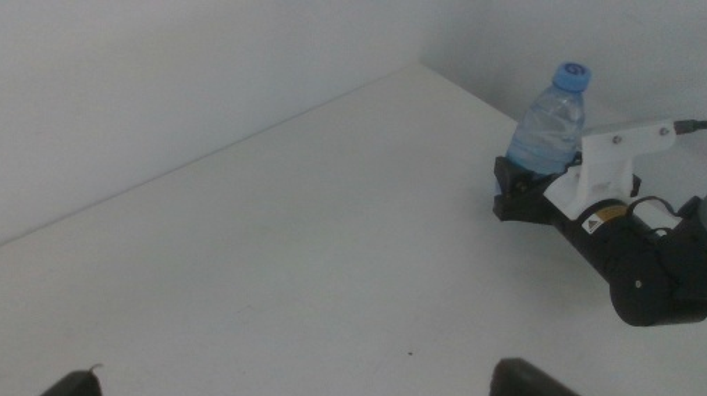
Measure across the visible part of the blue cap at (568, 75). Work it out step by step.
Physical span ≈ 3.2 cm
Opposite edges: (555, 71), (588, 82)
Apparent span = √((588 − 555)² + (82 − 71)²) = 35 px
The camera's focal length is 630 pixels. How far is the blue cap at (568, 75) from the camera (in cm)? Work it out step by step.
Depth = focal length × physical span ÷ apparent span = 630 × 3.2 ÷ 35 = 57.6 cm
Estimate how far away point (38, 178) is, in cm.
63.9
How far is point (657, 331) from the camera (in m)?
0.605
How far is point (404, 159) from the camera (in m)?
0.773
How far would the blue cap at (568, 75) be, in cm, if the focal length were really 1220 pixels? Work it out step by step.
Depth = focal length × physical span ÷ apparent span = 1220 × 3.2 ÷ 35 = 111.5 cm
